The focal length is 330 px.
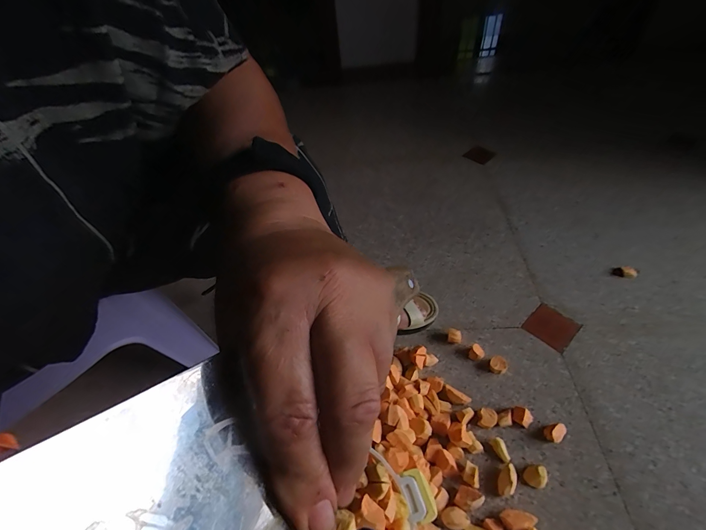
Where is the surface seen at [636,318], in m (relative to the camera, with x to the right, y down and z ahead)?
(0.571, 0.108, 0.664)

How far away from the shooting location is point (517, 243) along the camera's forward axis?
2.701 feet

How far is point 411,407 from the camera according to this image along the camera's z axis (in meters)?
0.56

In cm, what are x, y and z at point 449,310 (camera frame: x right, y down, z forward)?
(21.0, 9.9, 71.5)

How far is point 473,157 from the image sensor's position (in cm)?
107.3

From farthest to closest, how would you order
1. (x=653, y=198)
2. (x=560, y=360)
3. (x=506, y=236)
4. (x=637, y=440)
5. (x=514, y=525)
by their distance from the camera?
(x=653, y=198), (x=506, y=236), (x=560, y=360), (x=637, y=440), (x=514, y=525)

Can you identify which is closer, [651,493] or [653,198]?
[651,493]

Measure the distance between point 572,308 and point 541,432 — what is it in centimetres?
27.8

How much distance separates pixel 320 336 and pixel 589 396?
671 mm

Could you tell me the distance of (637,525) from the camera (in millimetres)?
466

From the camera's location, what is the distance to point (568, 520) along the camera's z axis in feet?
1.56

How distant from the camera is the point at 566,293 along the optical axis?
71.2 centimetres

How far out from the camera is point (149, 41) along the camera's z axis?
0.615ft

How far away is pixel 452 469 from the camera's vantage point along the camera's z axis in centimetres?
50.8

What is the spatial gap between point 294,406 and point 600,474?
635 millimetres

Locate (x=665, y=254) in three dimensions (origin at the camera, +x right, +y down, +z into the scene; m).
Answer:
(0.739, -0.023, 0.778)

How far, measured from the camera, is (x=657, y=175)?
3.298 ft

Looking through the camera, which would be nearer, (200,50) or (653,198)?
(200,50)

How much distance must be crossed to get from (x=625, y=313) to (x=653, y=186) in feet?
2.02

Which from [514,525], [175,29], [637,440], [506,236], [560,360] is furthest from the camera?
[506,236]

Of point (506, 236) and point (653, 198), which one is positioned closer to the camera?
point (506, 236)

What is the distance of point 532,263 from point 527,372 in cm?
27.7
